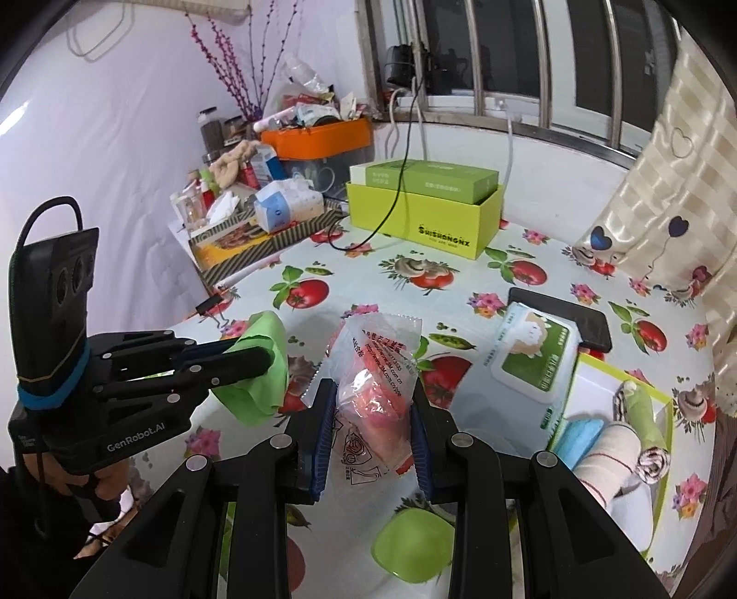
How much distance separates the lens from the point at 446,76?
0.452 meters

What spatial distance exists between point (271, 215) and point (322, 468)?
565 mm

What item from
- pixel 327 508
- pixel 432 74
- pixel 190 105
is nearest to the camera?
pixel 327 508

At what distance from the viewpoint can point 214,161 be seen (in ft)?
2.555

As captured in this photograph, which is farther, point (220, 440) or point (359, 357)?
point (220, 440)

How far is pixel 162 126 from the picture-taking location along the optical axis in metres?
0.668

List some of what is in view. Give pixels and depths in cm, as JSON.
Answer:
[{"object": "crinkly plastic packet", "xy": [376, 378], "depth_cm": 10.1}]

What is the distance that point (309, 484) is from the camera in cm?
6.6

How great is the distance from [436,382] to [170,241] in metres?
1.144

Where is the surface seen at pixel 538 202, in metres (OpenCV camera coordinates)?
(0.334, -0.216, 0.452)

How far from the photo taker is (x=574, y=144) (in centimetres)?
33.3

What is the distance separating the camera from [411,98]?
1.704 ft

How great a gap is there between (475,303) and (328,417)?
0.313 metres

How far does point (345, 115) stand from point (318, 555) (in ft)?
2.537

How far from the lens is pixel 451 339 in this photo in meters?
0.321

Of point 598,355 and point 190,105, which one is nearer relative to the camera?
point 598,355

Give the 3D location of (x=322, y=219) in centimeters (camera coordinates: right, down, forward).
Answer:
(-9.4, -19.5, 56.4)

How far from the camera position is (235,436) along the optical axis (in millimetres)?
254
